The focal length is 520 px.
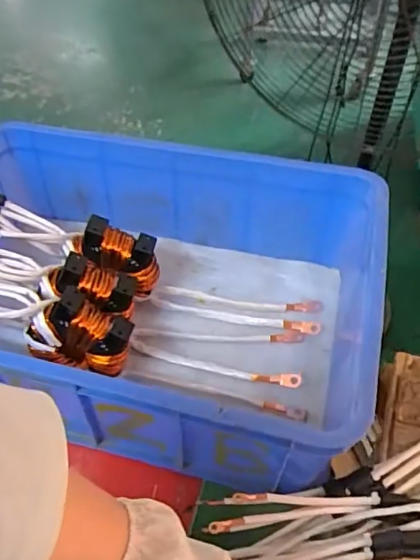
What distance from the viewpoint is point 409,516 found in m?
0.566

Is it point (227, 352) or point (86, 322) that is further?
point (227, 352)

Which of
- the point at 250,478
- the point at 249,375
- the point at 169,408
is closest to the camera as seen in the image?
the point at 169,408

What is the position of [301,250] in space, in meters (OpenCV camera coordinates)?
(0.150, -0.047, 0.884)

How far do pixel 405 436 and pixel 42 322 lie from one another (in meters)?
0.483

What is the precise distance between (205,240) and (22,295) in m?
0.360

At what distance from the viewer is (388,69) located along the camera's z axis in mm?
1127

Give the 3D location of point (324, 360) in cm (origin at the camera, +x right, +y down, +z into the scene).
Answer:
(16.3, 11.7, 75.1)

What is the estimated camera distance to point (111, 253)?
74.4cm

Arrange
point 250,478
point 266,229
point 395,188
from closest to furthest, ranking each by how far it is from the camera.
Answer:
1. point 250,478
2. point 266,229
3. point 395,188

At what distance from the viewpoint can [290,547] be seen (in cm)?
56.9

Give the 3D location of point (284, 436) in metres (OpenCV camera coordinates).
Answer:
(0.071, 0.150, 0.489)

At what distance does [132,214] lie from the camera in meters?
0.936

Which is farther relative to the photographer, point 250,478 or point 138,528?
point 250,478

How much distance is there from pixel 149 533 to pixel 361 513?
0.335 metres

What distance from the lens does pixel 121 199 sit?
0.916 m

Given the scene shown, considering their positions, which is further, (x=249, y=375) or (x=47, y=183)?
(x=47, y=183)

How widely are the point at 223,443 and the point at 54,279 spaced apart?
320 mm

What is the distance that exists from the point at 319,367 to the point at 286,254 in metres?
0.235

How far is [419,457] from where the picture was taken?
0.600m

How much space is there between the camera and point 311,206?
803 millimetres

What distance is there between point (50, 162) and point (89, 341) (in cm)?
39.2

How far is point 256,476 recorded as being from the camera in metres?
0.628
